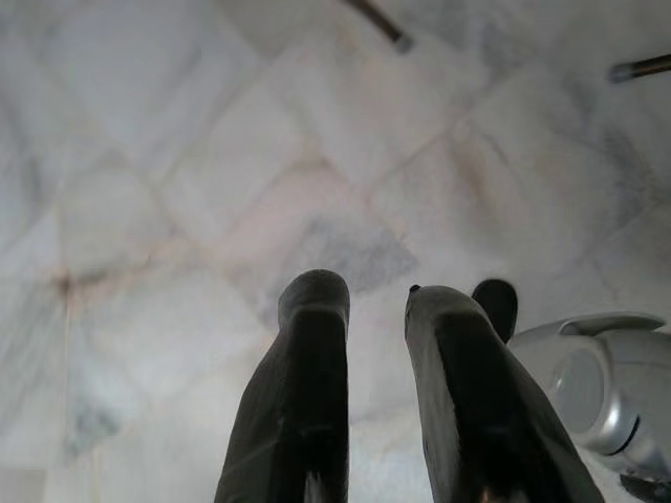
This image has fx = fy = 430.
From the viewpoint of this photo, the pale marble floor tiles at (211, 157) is 72.1 cm away.
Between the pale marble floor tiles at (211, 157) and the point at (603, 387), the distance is 64.8 cm.
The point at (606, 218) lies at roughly 62.8 cm from the camera.
